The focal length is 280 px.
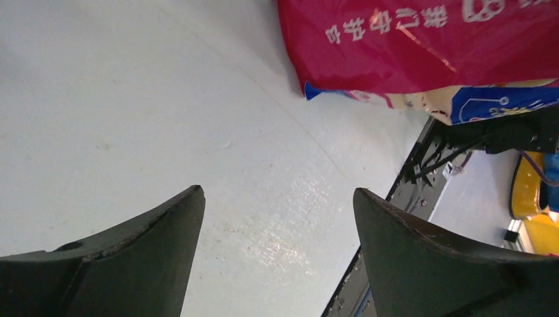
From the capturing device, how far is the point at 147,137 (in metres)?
0.219

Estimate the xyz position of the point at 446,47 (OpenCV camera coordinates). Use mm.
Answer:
(114, -77, 193)

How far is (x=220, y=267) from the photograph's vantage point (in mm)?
272

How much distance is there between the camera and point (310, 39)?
25.1 cm

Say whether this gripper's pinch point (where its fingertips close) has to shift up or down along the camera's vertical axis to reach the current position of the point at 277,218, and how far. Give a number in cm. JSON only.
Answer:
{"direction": "down", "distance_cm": 4.5}

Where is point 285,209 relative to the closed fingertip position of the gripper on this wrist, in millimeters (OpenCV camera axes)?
(6, 37, 158)

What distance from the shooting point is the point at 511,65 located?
0.180 m

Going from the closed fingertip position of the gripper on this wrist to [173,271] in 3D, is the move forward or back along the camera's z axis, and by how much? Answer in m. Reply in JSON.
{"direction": "back", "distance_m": 0.042}

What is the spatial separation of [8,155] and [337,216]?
0.310 m

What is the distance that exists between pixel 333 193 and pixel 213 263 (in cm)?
16.0

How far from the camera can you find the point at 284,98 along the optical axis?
286 millimetres

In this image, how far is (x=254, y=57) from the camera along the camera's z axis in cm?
26.2

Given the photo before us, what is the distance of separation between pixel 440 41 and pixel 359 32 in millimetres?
57

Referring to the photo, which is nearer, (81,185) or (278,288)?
(81,185)

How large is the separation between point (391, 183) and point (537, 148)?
0.186 m

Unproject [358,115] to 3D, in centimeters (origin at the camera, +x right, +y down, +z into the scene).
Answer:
(9.7, -5.5, 35.3)

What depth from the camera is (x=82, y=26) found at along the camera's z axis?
0.614 ft

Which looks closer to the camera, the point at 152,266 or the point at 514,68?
the point at 152,266

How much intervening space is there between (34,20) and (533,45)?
0.305 m

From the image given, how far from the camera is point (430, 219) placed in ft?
1.598

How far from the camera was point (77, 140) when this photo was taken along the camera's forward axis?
0.638ft

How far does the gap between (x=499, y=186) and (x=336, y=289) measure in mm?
531

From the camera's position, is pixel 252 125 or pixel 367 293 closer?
pixel 252 125

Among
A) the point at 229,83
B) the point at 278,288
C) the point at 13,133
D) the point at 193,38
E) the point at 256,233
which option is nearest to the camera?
the point at 13,133

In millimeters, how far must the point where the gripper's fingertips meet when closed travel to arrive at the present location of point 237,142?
125

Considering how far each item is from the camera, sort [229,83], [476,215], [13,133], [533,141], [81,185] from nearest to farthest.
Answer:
[13,133], [81,185], [229,83], [533,141], [476,215]

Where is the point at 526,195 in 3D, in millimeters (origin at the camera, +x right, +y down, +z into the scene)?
(599, 89, 686)
